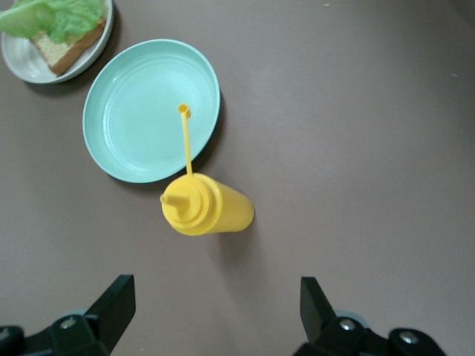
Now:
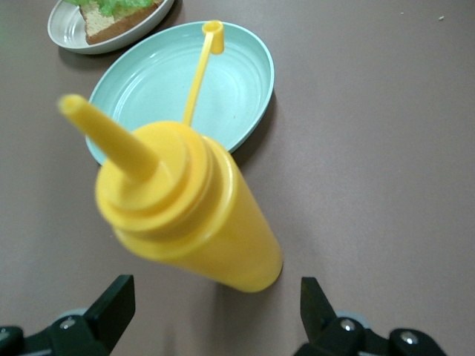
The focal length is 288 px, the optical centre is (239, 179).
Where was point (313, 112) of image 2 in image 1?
[251, 101]
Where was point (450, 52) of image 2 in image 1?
[335, 35]
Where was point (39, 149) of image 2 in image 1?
[54, 173]
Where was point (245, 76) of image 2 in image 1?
[195, 81]
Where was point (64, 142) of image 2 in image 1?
[71, 162]
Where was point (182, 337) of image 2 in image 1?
[207, 266]
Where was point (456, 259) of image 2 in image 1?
[348, 182]
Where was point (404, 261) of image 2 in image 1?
[322, 190]
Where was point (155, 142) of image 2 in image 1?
[183, 190]
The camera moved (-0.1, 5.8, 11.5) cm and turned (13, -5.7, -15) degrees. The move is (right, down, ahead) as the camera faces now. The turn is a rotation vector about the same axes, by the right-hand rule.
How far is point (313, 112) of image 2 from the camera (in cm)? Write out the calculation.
Match in image 1: (251, 101)
Lens distortion: small
Corrected for the turn = (251, 101) rotated by (-13, 5.7, 15) degrees = (290, 176)
Disparity in y = 176 - 112 = 64 px
Pixels from centre = 176 - 179 = -3 px
Depth = (focal length * move down - pixels from centre * move ahead) / disparity = (288 * 5.8 - (-3) * 11.5) / 64 = (1670.4 - (-34.5)) / 64 = 1704.9 / 64 = 26.6 cm
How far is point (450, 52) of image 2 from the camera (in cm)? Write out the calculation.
Match in image 1: (335, 35)
Lens distortion: small
Corrected for the turn = (335, 35) rotated by (-13, 5.7, 15) degrees = (385, 136)
Disparity in y = 136 - 52 = 84 px
Pixels from centre = 136 - 179 = -43 px
Depth = (focal length * move down - pixels from centre * move ahead) / disparity = (288 * 5.8 - (-43) * 11.5) / 84 = (1670.4 - (-494.5)) / 84 = 2164.9 / 84 = 25.8 cm
